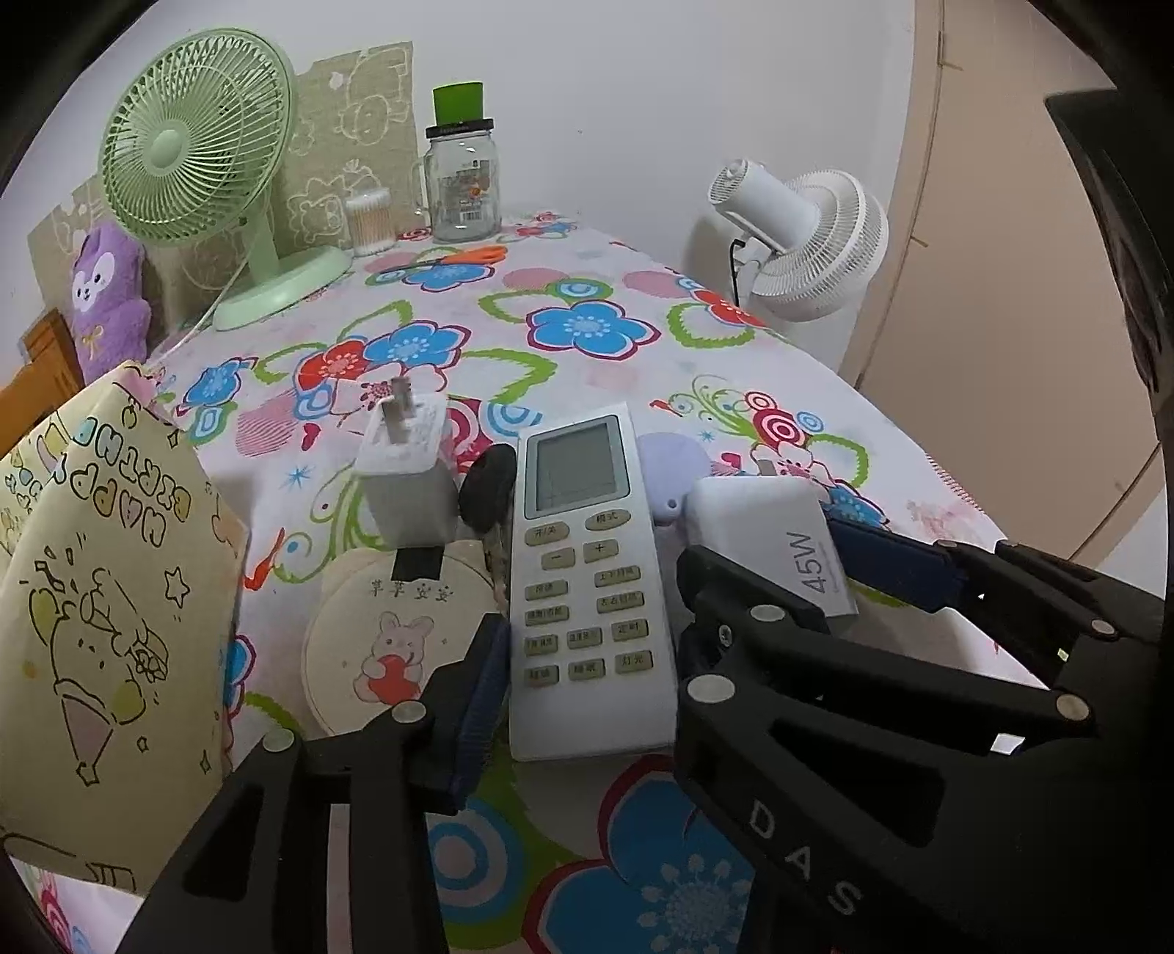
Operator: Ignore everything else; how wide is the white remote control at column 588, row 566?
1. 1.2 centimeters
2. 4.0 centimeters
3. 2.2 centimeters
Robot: 2
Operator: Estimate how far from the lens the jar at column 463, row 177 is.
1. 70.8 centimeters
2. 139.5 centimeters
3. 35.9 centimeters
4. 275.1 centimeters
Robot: 3
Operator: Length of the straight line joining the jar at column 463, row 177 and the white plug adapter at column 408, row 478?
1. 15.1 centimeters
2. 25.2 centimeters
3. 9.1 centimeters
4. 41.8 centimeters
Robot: 4
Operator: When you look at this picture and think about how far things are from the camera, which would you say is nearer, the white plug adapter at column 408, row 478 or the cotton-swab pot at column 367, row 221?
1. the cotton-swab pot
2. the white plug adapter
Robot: 2
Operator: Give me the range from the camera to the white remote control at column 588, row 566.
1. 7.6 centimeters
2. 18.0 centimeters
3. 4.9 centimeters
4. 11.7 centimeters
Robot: 4
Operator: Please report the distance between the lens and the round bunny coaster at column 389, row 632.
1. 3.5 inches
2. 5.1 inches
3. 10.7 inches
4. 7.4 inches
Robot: 2
